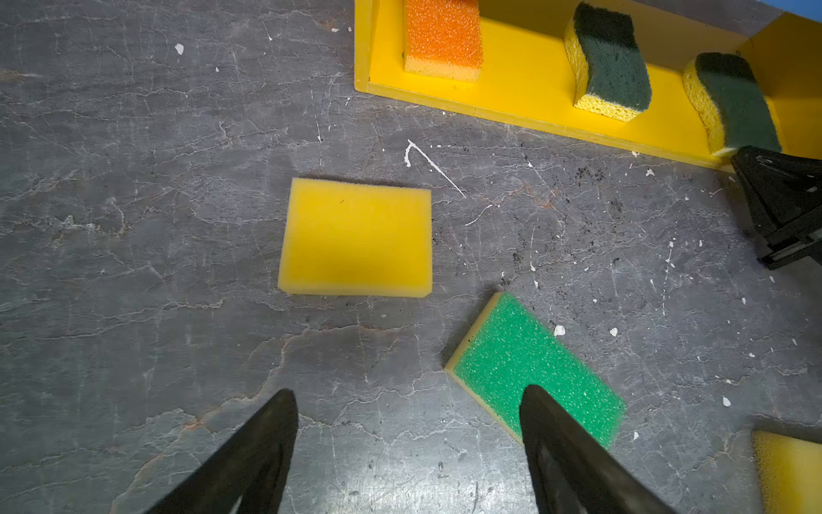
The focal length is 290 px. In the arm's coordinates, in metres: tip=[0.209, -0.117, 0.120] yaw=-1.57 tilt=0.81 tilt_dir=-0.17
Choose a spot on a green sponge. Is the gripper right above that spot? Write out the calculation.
Green sponge: at (533, 369)
Spot straight below the gripper: (377, 379)
Offset right in the picture ~ 0.108 m
Offset up in the picture ~ 0.006 m
Picture right, in the arm's axes = (cos(yaw), sin(yaw)) = (cos(-1.57), sin(-1.57)) = (0.001, -1.000)
Picture up, in the arm's axes = (-sin(yaw), cos(yaw)) = (1.000, 0.001)
Move = offset right * picture right + offset up * picture up = 0.108 * (0.001, -1.000) + 0.006 * (1.000, 0.001) = (0.006, -0.108) m
New position = tip + move = (0.209, -0.117) + (0.006, -0.108) = (0.215, -0.225) m
Distance to move = sqrt(0.006**2 + (-0.108)**2) = 0.108 m
Lined up (within 0.02 m)? 0.108 >= 0.02, so no
